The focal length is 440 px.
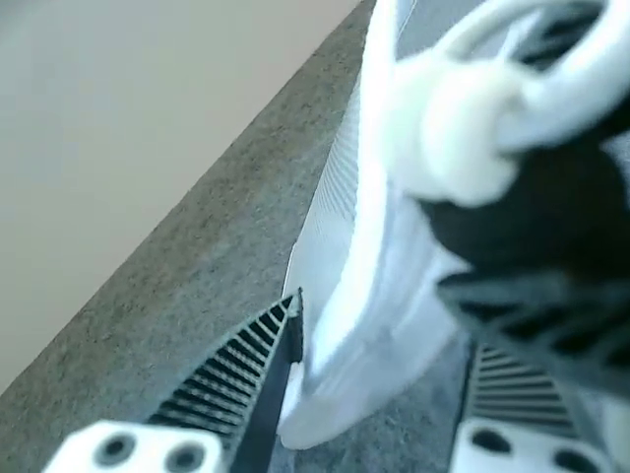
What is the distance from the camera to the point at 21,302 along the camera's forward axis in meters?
0.45

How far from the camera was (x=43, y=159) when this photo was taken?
1.280 ft

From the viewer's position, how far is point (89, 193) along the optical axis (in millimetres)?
429

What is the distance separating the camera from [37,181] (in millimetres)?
395

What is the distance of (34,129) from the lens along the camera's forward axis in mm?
378

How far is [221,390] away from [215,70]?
16.20 inches

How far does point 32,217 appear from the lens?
40.8 cm

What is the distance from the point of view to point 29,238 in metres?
0.42

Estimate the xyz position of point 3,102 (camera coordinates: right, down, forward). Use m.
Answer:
(-0.250, -0.108, 0.357)

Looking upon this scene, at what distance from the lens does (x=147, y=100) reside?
1.372 feet

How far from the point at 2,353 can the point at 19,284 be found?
92 mm

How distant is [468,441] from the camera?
0.07m

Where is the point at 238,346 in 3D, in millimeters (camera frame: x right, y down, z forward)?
(-19, 27, 111)

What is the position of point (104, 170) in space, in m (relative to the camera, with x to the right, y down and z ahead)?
(-0.201, -0.063, 0.427)
